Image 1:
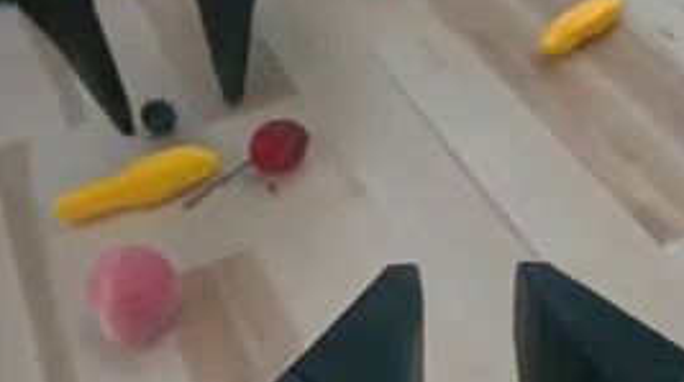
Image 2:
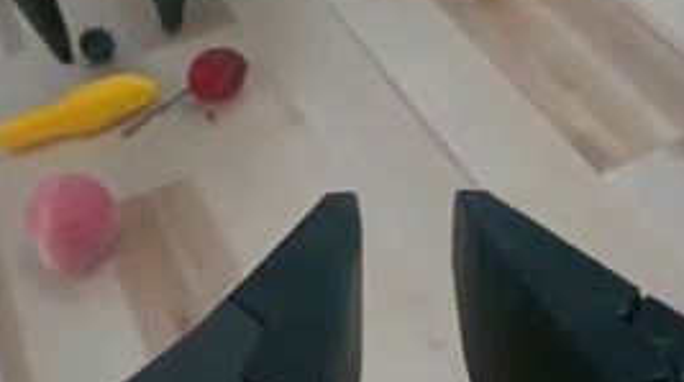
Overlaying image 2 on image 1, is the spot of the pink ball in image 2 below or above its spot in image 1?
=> Above
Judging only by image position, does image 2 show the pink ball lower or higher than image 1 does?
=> Higher
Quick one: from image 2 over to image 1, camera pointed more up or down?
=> Up
